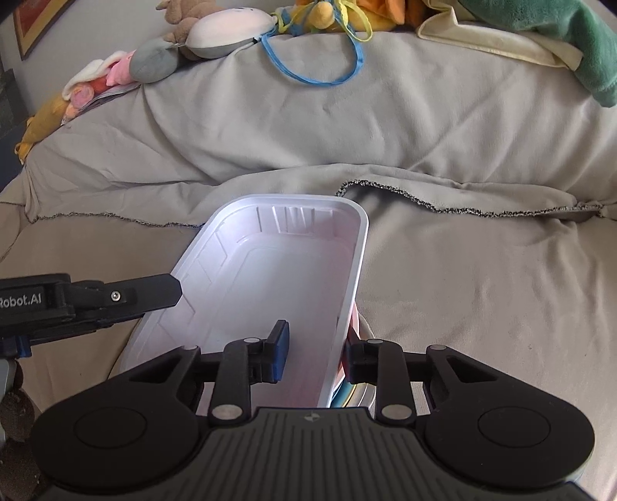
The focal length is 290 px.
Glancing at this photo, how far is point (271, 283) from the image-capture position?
0.185 meters

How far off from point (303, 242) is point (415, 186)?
0.970 ft

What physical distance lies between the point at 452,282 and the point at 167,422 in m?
0.339

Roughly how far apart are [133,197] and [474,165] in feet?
2.515

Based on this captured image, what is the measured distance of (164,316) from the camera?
14.5 cm

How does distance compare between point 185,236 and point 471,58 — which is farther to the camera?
point 185,236

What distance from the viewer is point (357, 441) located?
0.049 metres

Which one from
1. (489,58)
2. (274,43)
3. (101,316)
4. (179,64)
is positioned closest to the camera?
(101,316)

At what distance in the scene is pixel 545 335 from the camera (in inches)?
9.59

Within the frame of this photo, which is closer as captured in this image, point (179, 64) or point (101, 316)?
point (101, 316)

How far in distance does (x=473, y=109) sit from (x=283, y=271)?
0.415 meters

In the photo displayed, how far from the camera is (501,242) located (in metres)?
0.349

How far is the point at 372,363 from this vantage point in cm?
9.5

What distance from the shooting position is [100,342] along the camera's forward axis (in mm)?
345

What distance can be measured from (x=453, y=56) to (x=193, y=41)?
1.438ft

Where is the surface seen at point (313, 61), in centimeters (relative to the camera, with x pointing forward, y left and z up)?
(39.0, -0.1, 32.7)

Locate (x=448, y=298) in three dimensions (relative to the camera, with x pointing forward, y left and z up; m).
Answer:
(0.308, -0.158, -0.044)

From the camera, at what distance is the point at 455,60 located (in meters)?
0.324

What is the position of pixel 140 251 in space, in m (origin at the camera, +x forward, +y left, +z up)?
(0.477, 0.326, 0.018)

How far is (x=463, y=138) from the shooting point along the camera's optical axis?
0.402m

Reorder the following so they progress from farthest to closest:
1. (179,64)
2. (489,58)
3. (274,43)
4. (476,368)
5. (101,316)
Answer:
1. (179,64)
2. (274,43)
3. (489,58)
4. (101,316)
5. (476,368)

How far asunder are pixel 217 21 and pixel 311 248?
1.538ft

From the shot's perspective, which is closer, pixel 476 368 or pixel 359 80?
pixel 476 368
